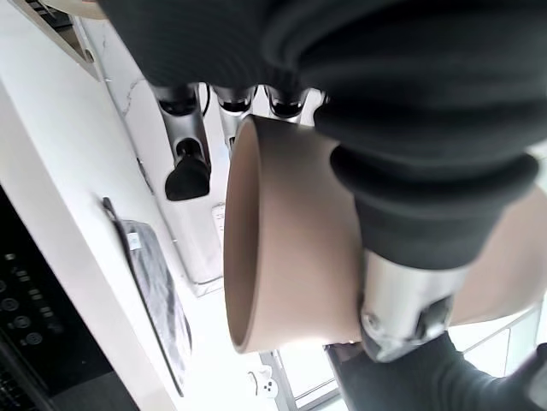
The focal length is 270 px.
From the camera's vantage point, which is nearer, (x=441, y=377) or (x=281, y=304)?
(x=281, y=304)

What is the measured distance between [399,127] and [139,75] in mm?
838

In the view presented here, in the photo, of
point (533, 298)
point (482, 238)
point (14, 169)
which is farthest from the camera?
point (14, 169)

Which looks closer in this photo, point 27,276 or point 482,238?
point 482,238

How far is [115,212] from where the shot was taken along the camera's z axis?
360 millimetres

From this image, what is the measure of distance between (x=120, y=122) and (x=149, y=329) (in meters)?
0.543

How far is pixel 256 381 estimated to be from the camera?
2.632 ft

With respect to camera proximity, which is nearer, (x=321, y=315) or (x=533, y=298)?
(x=321, y=315)

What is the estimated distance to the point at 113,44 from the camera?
0.662 meters

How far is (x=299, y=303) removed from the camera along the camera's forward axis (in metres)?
0.088

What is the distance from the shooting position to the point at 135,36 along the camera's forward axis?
0.208 feet

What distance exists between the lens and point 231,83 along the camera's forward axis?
0.247 ft

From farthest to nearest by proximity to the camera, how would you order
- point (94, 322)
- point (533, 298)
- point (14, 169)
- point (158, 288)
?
point (158, 288)
point (94, 322)
point (14, 169)
point (533, 298)

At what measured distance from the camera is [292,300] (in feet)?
0.286

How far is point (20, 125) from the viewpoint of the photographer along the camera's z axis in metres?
0.223

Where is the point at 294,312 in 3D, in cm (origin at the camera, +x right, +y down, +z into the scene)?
(0.5, 3.1, 8.9)

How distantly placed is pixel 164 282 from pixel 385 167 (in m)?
0.492

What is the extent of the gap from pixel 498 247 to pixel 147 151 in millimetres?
810

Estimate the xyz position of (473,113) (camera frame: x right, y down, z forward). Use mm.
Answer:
(32, -17, 43)

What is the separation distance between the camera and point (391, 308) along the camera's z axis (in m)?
0.076

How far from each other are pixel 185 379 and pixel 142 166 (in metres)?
0.556

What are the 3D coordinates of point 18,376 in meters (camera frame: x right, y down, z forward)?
(-0.307, 0.184, 0.308)

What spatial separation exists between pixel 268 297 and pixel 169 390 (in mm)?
350
